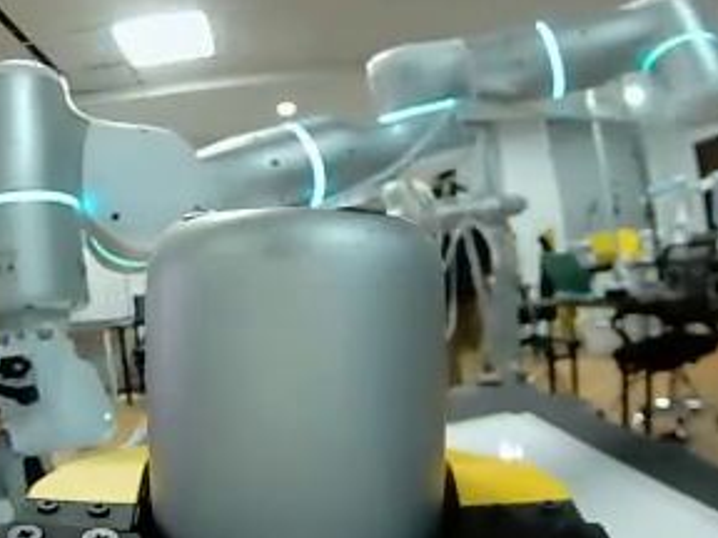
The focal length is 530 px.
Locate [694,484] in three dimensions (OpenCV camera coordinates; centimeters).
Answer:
(31.2, 20.3, 38.7)

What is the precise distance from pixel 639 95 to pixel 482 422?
202.70 inches

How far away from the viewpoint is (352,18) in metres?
3.233

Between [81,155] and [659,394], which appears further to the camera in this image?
[659,394]

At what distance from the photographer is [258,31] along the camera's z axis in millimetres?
3221

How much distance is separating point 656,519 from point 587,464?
0.494 feet

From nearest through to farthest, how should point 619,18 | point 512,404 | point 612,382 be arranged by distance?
point 619,18, point 512,404, point 612,382

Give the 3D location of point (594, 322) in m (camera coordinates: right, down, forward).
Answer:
(1.759, 0.420, 3.662)

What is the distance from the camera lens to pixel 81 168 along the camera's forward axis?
0.358 meters

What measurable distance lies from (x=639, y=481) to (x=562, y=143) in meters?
5.062

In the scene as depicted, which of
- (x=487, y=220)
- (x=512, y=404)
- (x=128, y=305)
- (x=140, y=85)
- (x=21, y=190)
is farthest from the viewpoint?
(x=128, y=305)

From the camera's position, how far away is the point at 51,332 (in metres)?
0.308

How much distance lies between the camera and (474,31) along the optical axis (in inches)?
141.87

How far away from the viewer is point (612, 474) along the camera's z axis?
1.505 feet

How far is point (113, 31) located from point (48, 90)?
3.017 metres

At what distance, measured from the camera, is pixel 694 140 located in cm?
495.9

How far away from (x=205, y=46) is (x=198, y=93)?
2.414 ft

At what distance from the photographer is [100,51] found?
2985 mm

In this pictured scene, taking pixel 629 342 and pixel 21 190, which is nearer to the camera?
pixel 21 190

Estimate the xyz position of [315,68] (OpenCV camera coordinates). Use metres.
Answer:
(-0.330, -1.593, 3.982)

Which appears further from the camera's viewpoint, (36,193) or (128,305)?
(128,305)

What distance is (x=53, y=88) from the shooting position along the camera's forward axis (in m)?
0.328

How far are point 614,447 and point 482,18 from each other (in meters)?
3.553
